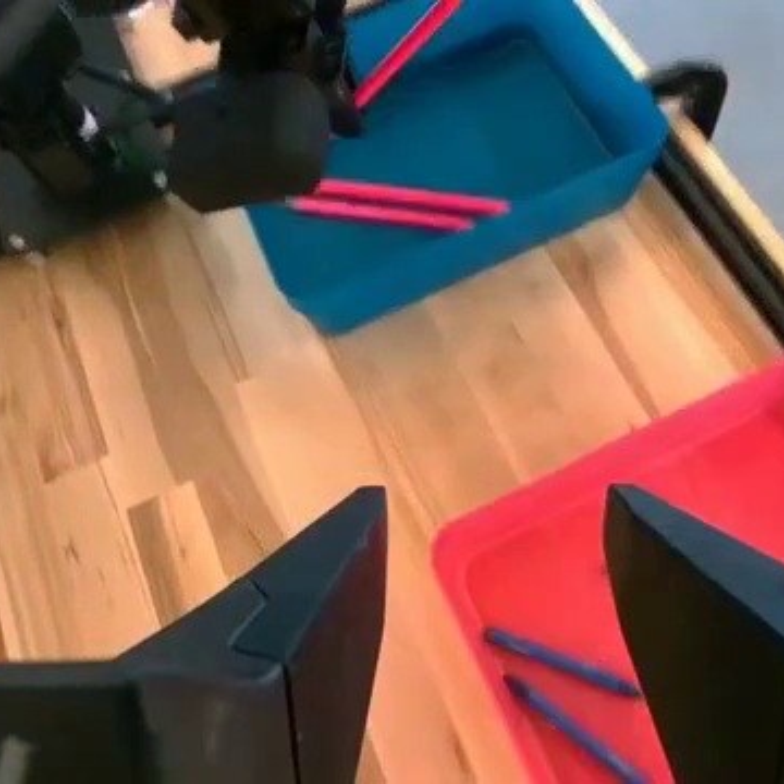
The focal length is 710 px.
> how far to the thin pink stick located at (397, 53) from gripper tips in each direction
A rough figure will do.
About 0.04 m to the left, 0.10 m up and 0.43 m forward.
